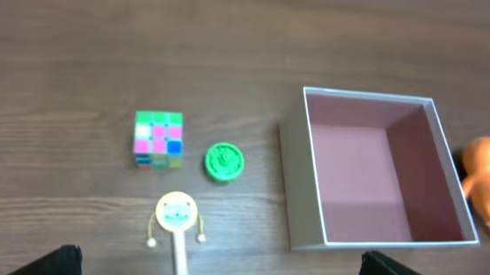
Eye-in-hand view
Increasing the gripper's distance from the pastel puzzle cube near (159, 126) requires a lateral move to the right.
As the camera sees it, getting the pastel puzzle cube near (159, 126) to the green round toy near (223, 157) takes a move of 7.8 centimeters right, 3.8 centimeters down and 3.7 centimeters forward.
